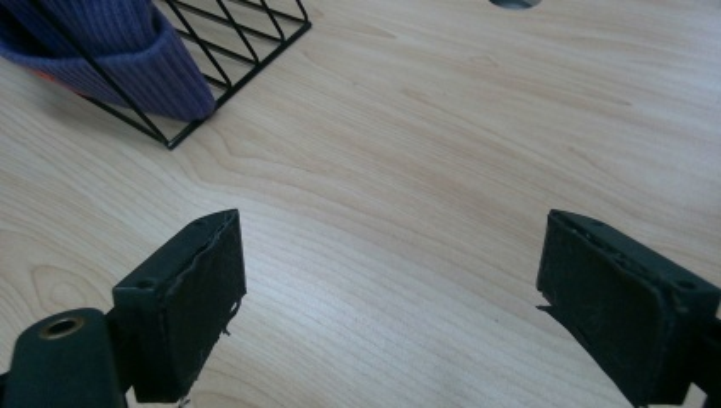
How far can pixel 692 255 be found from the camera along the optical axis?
0.616ft

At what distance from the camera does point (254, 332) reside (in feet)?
0.592

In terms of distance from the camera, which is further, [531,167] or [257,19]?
[257,19]

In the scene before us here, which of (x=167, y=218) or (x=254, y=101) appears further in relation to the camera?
(x=254, y=101)

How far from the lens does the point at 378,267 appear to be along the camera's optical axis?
0.195 m

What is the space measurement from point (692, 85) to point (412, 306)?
0.249m

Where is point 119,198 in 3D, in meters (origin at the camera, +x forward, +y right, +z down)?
(0.229, -0.149, -0.003)

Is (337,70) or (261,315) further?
(337,70)

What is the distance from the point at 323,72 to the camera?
281 millimetres

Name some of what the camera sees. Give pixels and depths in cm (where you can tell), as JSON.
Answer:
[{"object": "disc", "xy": [512, 4]}, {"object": "beanie", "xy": [102, 51], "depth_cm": 21.4}, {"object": "rack", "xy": [237, 51], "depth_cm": 29.9}]

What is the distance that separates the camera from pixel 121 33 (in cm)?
20.2

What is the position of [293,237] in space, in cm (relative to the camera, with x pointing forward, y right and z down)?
(20.7, -3.7, 1.9)

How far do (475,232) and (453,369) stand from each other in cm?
7.3

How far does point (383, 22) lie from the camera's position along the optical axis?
1.019 ft

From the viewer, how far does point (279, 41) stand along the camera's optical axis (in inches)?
11.86

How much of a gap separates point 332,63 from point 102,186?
180 mm

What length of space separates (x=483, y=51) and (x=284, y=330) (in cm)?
24.4

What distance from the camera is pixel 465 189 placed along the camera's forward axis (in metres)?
0.217
